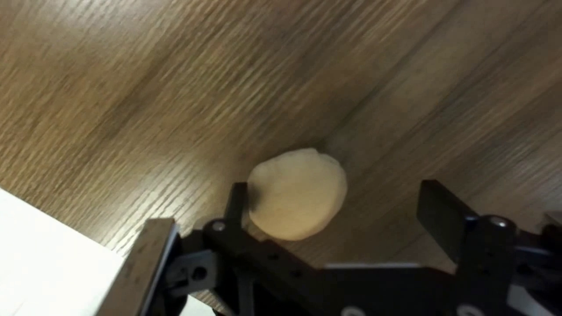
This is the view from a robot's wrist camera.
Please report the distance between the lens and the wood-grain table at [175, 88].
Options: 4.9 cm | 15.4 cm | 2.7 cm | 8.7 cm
15.4 cm
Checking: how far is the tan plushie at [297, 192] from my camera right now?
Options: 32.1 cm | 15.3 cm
15.3 cm
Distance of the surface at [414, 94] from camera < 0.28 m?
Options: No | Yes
Yes
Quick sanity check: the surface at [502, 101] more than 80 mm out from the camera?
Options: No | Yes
Yes
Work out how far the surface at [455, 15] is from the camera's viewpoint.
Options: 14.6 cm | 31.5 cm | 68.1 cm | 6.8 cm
14.6 cm
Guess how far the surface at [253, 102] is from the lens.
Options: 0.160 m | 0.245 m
0.160 m
